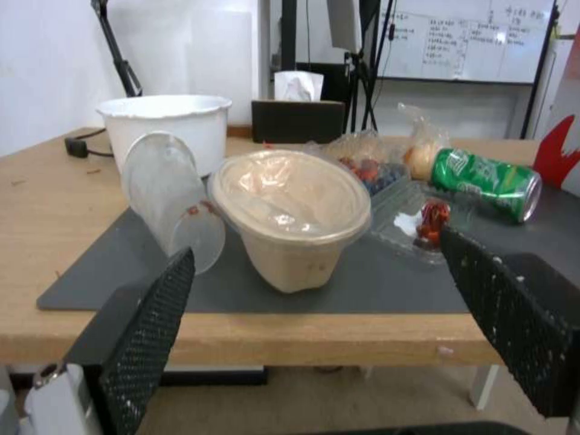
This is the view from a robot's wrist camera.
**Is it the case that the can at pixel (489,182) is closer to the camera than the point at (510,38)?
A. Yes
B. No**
A. Yes

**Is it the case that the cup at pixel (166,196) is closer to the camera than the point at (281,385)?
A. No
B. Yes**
B. Yes

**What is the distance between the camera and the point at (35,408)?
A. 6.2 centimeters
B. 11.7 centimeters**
A. 6.2 centimeters

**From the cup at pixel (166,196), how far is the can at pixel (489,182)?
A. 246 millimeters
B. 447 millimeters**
B. 447 millimeters

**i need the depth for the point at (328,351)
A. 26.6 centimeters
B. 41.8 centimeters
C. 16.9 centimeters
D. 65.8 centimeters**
A. 26.6 centimeters

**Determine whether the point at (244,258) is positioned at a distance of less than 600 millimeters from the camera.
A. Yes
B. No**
A. Yes

